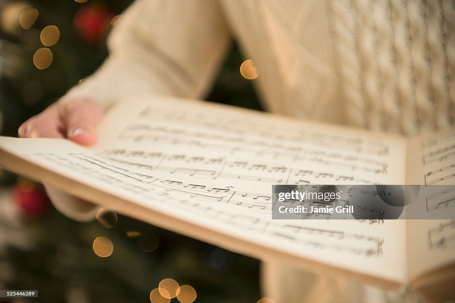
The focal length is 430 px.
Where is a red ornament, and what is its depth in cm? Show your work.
Position in the image: (31, 198)
Edges: (17, 180), (42, 214)
Size in pixels = √((42 - 17)² + (214 - 180)²) = 42 px
Actual size ≈ 6.5 cm
Distance from the camera = focal length × actual size / size in pixels = 430 × 6.5 / 42 = 66.5 cm
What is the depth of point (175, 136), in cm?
30.9
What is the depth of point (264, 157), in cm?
29.3
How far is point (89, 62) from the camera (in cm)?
61.5
